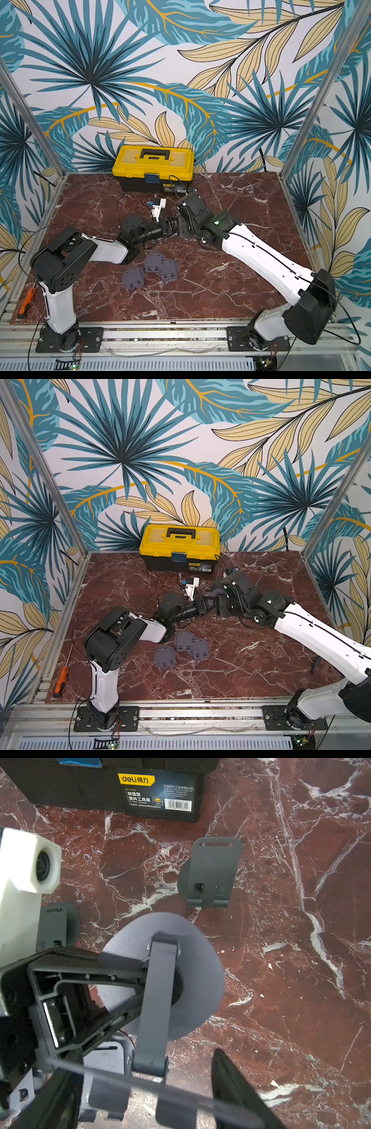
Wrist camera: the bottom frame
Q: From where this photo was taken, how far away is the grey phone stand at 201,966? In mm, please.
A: 142
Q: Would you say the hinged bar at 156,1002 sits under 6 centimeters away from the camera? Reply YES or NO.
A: NO
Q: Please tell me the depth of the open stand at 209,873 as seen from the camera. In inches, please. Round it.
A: 11
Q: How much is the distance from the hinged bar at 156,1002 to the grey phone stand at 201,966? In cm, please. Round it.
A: 4
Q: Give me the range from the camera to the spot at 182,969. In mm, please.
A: 141
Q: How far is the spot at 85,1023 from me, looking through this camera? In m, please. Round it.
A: 0.13
